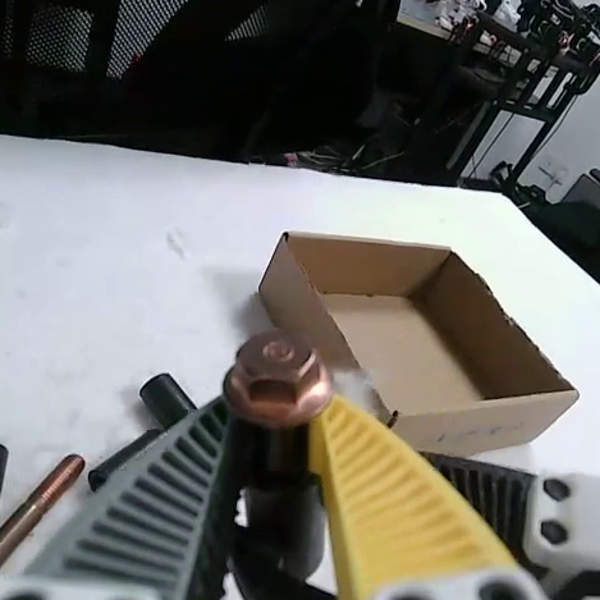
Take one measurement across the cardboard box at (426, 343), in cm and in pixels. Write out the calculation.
Physical span ≈ 19.4 cm
Edge pixels: (299, 231), (534, 438)
Span in pixels = √((534 - 299)² + (438 - 231)²) = 313 px
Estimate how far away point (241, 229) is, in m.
0.430
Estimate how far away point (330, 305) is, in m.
0.399
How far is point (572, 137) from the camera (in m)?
2.798
